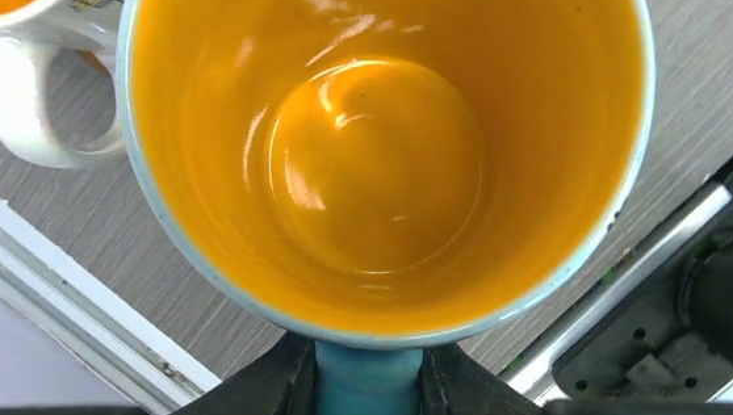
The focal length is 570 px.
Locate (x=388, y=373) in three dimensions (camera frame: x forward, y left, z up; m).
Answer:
(0.100, -0.004, -0.030)

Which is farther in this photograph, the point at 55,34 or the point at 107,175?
the point at 107,175

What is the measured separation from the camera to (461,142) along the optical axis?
0.143m

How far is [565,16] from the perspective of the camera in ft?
0.325

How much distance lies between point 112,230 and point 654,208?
0.281m

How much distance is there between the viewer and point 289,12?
120mm

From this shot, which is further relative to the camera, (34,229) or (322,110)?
(34,229)

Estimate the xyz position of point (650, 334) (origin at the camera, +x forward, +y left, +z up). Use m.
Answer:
(0.288, -0.149, -0.066)

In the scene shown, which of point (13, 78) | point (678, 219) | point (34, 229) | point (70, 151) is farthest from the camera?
point (34, 229)

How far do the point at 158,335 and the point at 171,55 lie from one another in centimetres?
25.5

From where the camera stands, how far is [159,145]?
0.092 metres

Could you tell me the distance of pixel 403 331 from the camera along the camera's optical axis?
3.31 inches

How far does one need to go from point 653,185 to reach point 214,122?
9.42 inches

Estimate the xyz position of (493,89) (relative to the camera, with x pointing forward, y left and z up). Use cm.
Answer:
(13.0, -2.9, 2.6)

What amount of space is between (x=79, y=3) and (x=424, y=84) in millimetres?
101

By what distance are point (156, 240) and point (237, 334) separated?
0.217ft

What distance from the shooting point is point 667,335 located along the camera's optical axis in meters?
0.287

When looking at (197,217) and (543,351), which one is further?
(543,351)

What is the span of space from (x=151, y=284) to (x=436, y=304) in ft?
0.807

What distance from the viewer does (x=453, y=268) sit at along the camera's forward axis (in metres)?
0.126

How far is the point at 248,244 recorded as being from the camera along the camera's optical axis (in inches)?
4.30

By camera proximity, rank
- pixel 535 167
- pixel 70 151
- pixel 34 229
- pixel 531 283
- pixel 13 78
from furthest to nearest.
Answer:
pixel 34 229
pixel 70 151
pixel 13 78
pixel 535 167
pixel 531 283

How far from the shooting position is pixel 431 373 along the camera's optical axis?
9.4 cm
